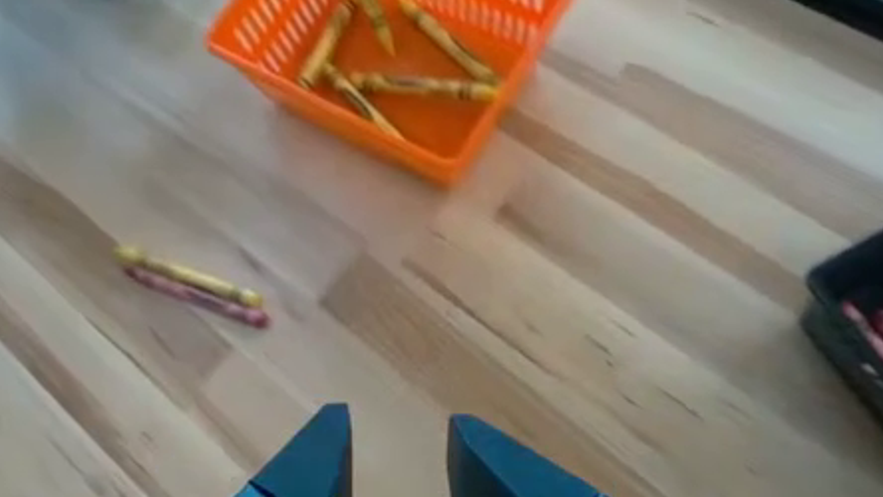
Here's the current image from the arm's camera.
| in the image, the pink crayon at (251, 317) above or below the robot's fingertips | above |
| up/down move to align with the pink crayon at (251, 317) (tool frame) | down by 0.059 m |
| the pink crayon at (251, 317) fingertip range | 0.243 m |
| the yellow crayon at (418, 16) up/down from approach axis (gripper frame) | up by 0.092 m |
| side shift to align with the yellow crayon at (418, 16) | right by 0.025 m |
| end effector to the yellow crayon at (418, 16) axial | 0.300 m |
